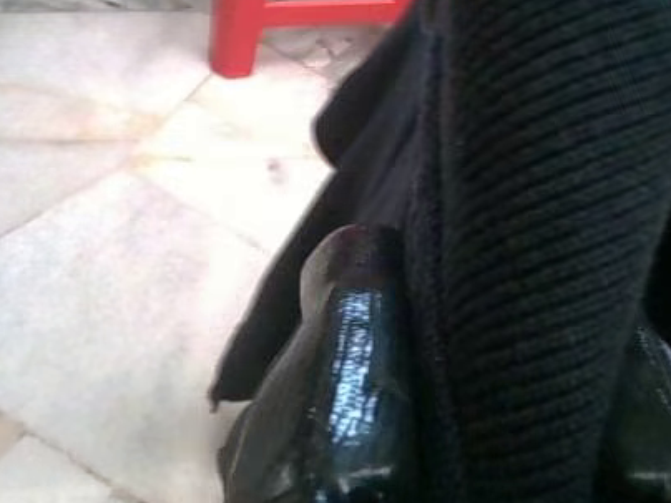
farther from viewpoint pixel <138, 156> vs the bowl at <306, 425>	not in view
